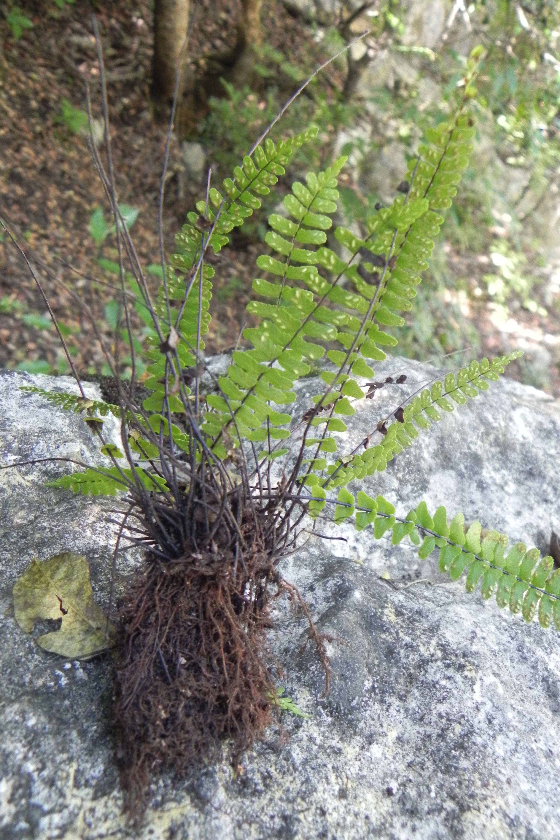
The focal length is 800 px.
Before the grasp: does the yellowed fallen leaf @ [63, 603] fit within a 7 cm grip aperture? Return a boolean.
True

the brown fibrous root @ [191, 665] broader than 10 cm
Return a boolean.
False

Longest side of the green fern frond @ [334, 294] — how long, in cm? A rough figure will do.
16 cm

